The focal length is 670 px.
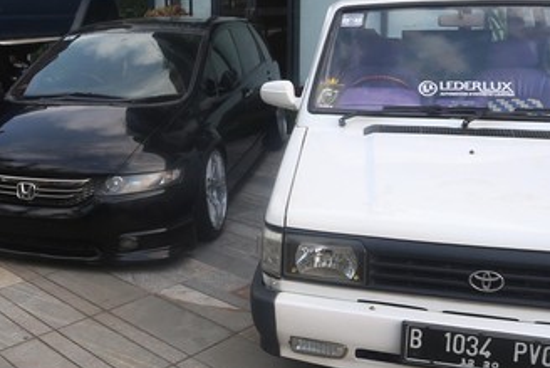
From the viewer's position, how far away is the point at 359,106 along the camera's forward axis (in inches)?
152

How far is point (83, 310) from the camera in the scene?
392 centimetres

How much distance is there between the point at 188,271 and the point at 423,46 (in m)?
2.04

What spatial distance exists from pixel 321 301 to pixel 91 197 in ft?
6.24

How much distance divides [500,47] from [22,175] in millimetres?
2925

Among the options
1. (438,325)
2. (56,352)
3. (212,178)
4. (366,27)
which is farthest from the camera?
(212,178)

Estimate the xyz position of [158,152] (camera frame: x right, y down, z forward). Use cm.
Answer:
(-78, -21, 442)

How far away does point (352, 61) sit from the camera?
4050mm

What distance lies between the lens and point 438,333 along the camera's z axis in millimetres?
2757

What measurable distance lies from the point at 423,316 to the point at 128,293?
2034 mm

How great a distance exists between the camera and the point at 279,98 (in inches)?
161

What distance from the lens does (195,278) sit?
4484mm

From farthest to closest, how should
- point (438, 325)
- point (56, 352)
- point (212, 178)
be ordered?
point (212, 178) → point (56, 352) → point (438, 325)

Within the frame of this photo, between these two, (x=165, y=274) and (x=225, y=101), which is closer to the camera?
(x=165, y=274)

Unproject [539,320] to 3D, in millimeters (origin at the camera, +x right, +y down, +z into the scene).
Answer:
(931, 486, 2778)

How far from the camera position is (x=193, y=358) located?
349 centimetres

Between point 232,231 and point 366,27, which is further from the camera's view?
point 232,231

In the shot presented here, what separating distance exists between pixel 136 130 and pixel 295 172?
173 centimetres

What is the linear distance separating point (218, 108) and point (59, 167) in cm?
163

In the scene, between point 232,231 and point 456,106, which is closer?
point 456,106

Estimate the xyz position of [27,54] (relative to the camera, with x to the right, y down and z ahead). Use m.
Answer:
(-3.20, -1.67, 8.24)

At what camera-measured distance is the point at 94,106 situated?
4.82 meters

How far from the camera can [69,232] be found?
4.19m
